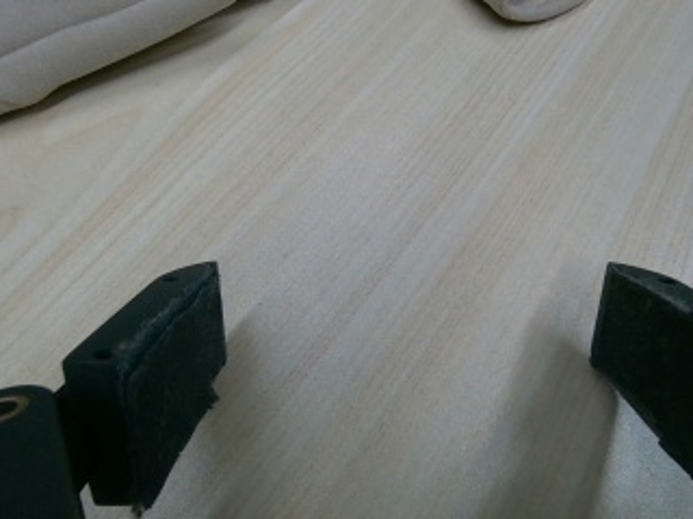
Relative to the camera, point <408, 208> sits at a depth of 12 cm.
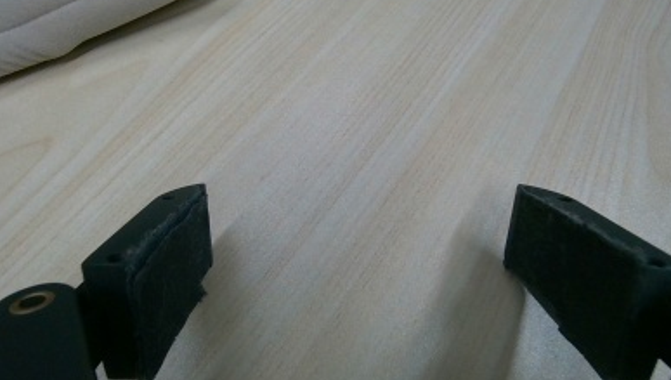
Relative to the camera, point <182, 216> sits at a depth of 8 cm.
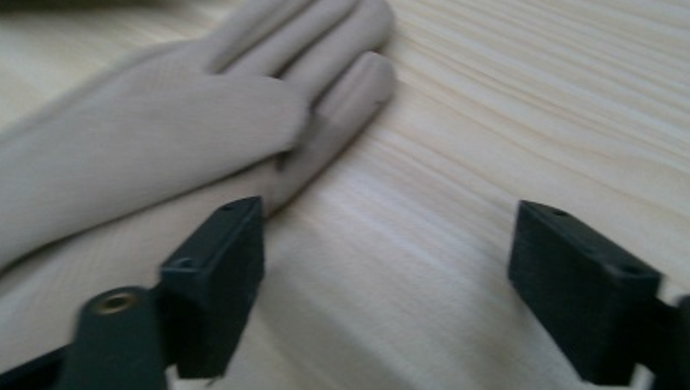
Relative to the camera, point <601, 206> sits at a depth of 12 cm.
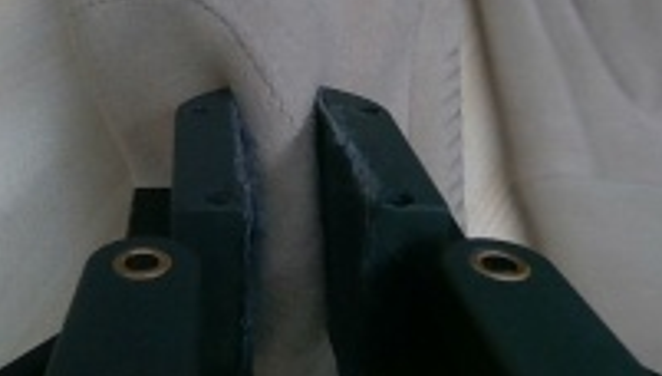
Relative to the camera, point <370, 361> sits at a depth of 9 cm.
